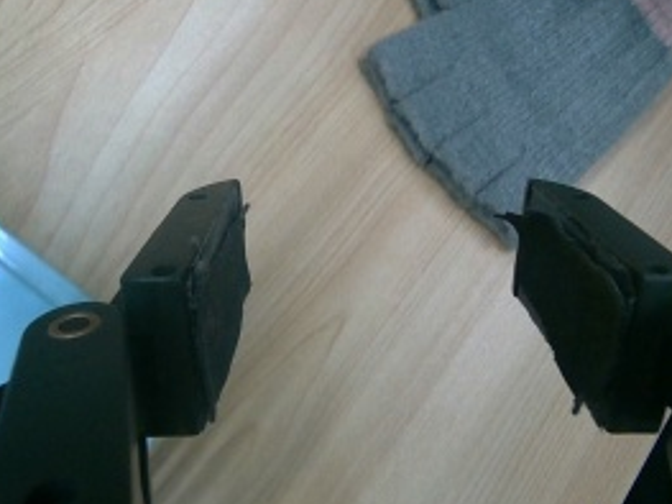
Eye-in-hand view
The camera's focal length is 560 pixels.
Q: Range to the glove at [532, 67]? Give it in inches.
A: 8.3 inches
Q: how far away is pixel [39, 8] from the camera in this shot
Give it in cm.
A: 20.5 centimeters
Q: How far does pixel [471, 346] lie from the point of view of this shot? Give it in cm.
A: 20.6 centimeters
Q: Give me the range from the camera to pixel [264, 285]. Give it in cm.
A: 19.9 centimeters
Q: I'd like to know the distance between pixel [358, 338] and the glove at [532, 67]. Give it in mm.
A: 123 millimeters
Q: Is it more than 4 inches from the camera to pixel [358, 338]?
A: yep
